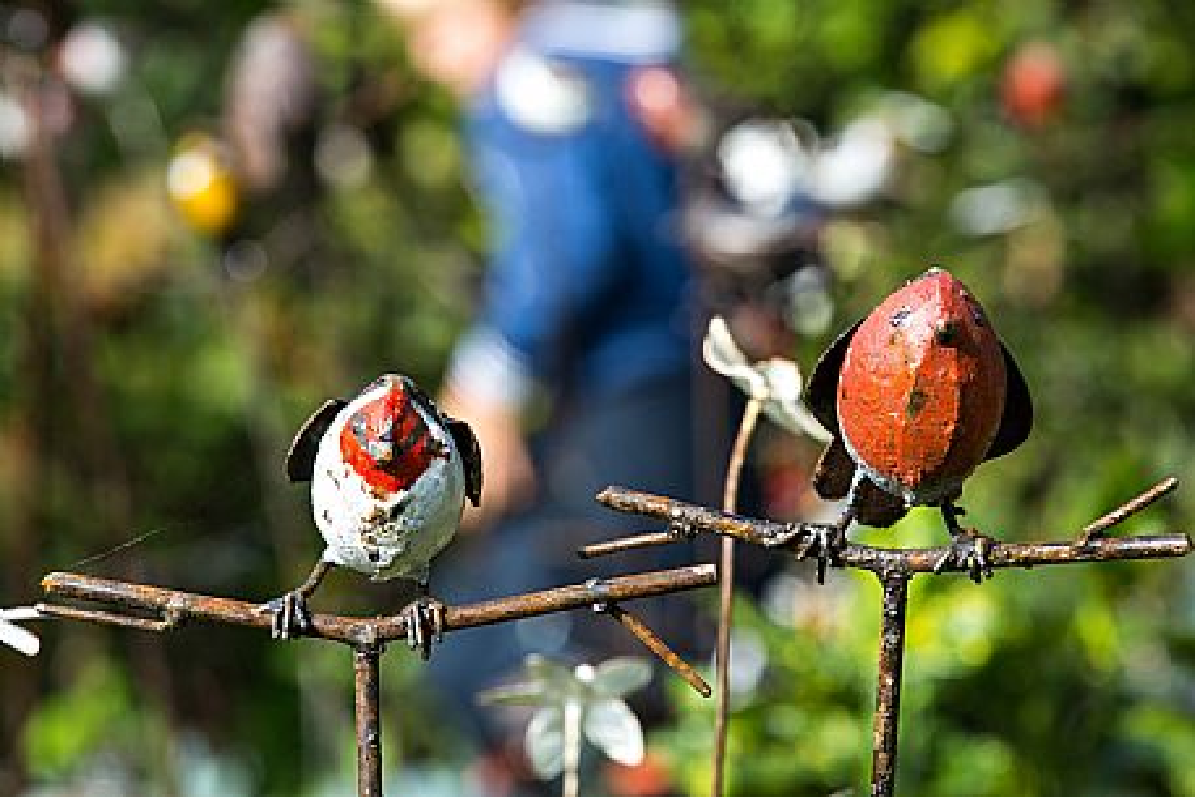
[request] What depth does the camera see the surface at (419, 445) at? Give it in mm.
[reply] 1106
[request] What depth would a depth sensor at the camera report for the red-breasted bird sculpture @ (916, 411)? Give it in mm.
[reply] 1089
[request] Tell me how far into the scene the rusty metal rod @ (356, 623) sits, measured from the camera. Give it in mm.
[reply] 1113
[request] Could you estimate how far the metal stake @ (367, 722) is from the camera? Give it in mm.
[reply] 1101
[request] Estimate the camera's range to the surface at (356, 440). Give it in mm.
[reply] 1107
[request] how far away is the surface at (422, 539) from the camera in this shot
Give it in mm.
[reply] 1115
